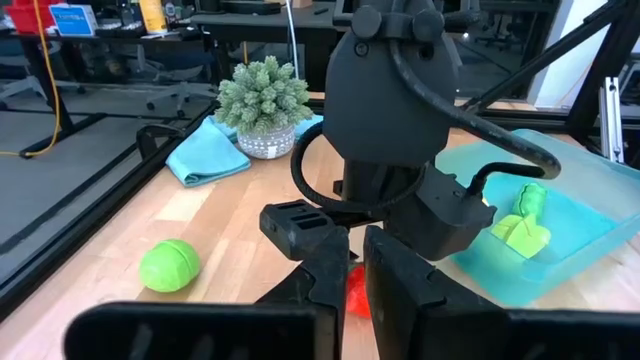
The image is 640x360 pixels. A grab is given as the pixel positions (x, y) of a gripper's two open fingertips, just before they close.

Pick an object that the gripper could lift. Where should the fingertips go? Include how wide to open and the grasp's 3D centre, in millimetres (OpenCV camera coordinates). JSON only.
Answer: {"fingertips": [[124, 288], [214, 254]], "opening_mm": 84, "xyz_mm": [-148, 86, 316]}

